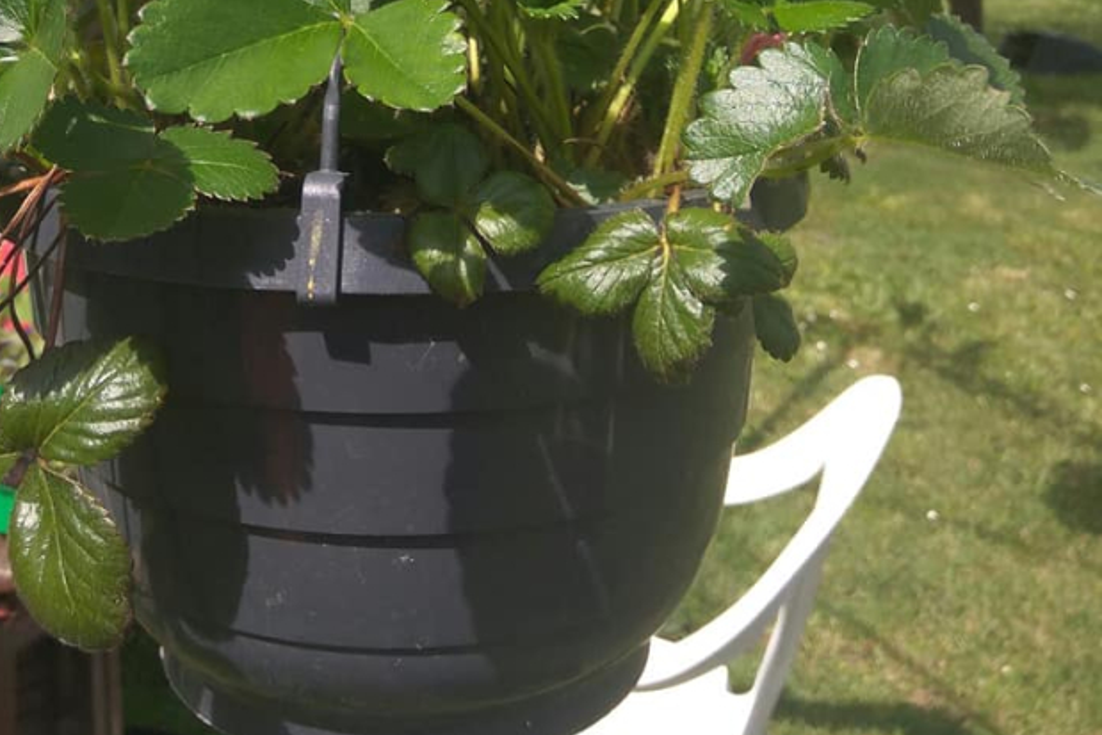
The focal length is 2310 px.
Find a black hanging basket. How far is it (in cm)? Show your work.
Pixel: (399, 493)
Edge pixels: (68, 333), (682, 589)
Span in the image = √((682 - 68)² + (589 - 333)²) = 665 px
Real span ≈ 26.5 cm
Distance from the camera = focal length · real span / span in the image = 2310 · 26.5 / 665 = 92.1 cm
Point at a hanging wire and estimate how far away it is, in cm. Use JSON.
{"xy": [328, 171], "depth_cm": 85.6}
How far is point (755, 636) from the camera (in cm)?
181.5
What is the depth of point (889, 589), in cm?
279.1
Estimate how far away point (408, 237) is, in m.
0.86
